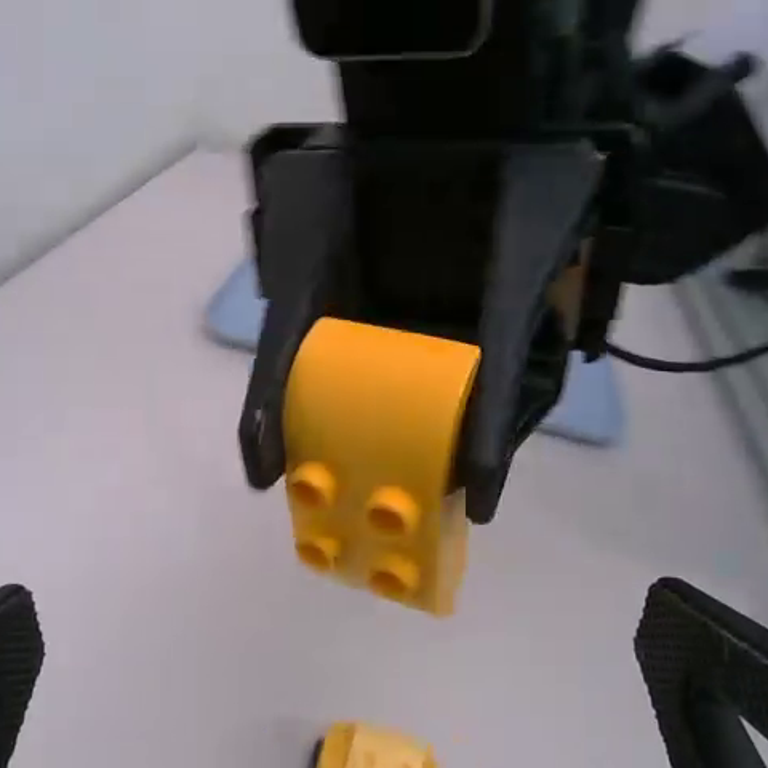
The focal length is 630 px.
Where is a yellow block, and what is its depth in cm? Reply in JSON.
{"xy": [372, 431], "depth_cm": 10.3}
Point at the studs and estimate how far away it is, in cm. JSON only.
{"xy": [392, 512], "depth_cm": 10.3}
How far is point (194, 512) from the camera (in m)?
0.40
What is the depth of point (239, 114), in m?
0.90
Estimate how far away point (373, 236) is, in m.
0.16
